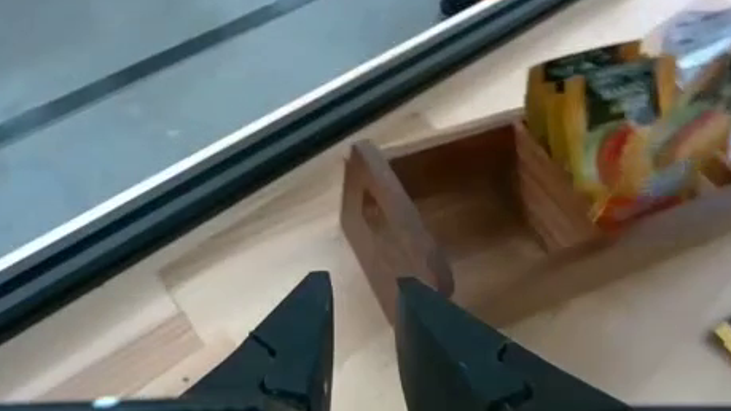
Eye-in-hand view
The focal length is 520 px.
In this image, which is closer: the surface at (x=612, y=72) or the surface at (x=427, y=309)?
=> The surface at (x=427, y=309).
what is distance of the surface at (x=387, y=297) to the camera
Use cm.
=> Approximately 22 cm.
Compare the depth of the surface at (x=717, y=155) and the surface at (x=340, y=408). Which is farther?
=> The surface at (x=717, y=155).
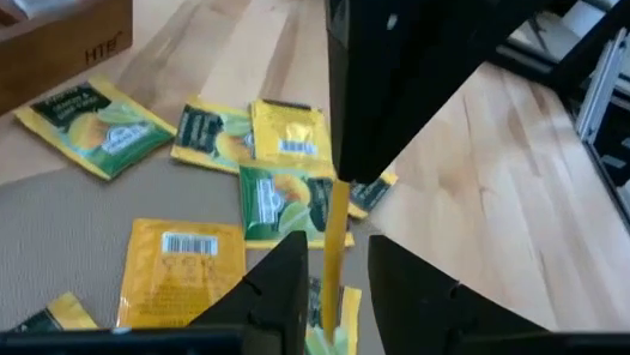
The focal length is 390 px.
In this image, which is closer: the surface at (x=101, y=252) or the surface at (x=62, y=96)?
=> The surface at (x=101, y=252).
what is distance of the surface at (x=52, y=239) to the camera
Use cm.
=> Approximately 20 cm.
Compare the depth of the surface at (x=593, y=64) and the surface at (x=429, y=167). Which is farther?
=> The surface at (x=593, y=64).
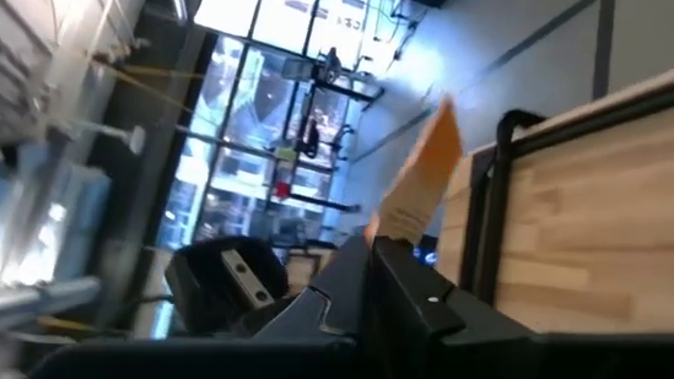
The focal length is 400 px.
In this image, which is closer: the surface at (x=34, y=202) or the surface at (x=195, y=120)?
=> The surface at (x=34, y=202).
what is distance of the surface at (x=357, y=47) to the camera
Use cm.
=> Approximately 466 cm.
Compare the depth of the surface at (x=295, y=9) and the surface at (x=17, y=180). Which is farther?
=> The surface at (x=295, y=9).
